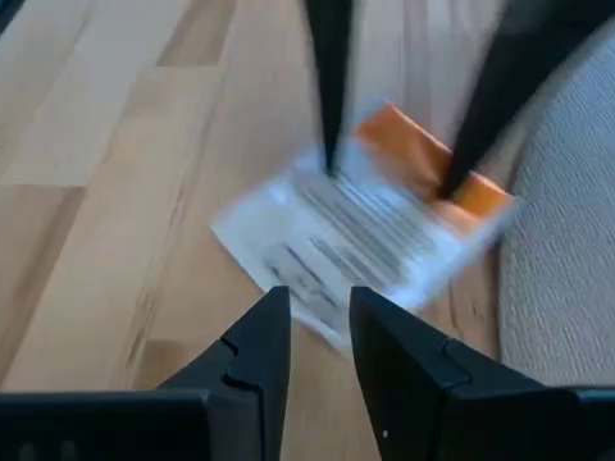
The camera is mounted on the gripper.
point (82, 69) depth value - 0.210 m
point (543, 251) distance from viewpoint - 0.134 m
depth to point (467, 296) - 0.129 m
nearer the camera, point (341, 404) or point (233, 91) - Point (341, 404)
